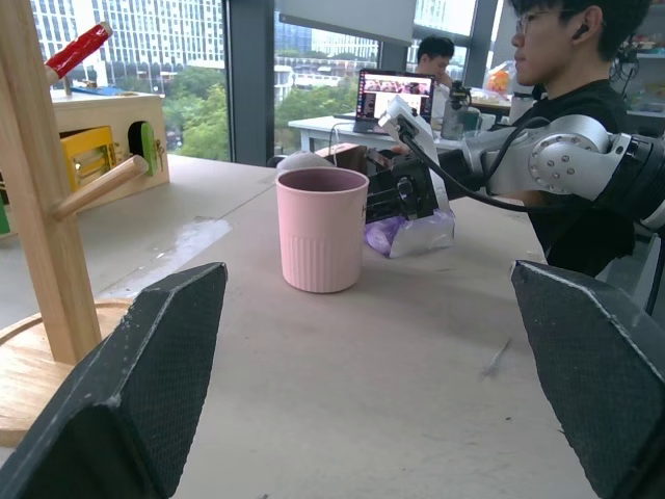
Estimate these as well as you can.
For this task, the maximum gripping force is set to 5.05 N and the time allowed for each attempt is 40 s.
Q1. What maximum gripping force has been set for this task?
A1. The maximum gripping force is set to 5.05 N.

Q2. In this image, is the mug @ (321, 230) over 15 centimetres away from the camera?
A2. yep

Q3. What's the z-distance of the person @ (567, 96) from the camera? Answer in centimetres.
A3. 81.3 centimetres

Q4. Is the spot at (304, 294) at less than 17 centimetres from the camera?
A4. nope

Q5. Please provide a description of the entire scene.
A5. A pink cup with a ribbed lower section stands on a pale table, with a wooden stand with pegs on the left and a white and black robotic arm reaching in from the right. Behind the arm are a purple and white plastic package, a seated person in dark clothing, and another person near an open laptop. Large windows in the background look out on trees and buildings.

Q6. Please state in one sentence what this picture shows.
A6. The picture shows a pink cup on a light-coloured table between the dark jaws of a gripper, with a robotic arm and two people beyond it.

